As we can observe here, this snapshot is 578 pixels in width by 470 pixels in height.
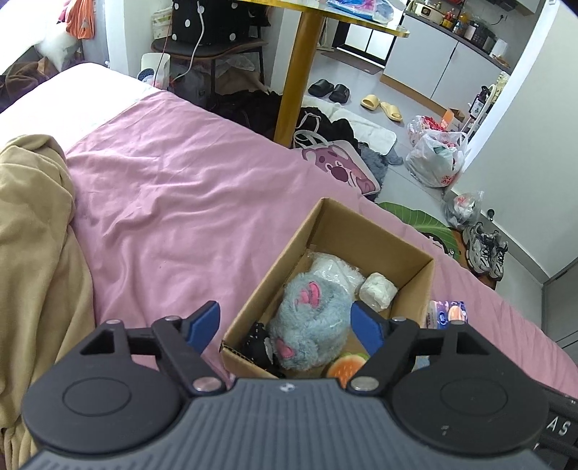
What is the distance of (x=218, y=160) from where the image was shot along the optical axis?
0.418 meters

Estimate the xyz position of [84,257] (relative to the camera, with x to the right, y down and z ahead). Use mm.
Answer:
(-268, 21, 284)

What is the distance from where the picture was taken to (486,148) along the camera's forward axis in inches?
35.65

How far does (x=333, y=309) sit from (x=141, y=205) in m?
0.295

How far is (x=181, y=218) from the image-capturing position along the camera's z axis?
1.157 feet

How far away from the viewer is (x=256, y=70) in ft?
4.041

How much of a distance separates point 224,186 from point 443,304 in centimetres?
35.9

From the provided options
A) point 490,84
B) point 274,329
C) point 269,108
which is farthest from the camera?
point 490,84

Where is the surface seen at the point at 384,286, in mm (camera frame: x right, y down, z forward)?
(120, 55, 310)

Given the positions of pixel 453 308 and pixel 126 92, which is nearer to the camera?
pixel 453 308

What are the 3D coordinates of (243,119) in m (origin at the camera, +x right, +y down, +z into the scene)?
(-0.176, -0.501, 1.020)

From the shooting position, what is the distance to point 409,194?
1165 mm

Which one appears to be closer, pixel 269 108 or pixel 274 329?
pixel 274 329

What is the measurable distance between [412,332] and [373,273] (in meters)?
0.251

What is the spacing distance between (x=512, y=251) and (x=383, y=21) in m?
1.336

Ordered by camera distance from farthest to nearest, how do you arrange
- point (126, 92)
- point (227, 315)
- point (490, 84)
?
point (490, 84) > point (126, 92) > point (227, 315)

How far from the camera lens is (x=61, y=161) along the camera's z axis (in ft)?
0.986

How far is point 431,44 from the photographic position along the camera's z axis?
1.471 metres

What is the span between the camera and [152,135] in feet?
1.421

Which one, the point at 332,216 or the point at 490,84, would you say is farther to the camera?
the point at 490,84

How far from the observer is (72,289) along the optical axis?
23.3 cm

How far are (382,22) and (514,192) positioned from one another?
104.2 cm

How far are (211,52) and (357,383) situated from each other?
1.124m
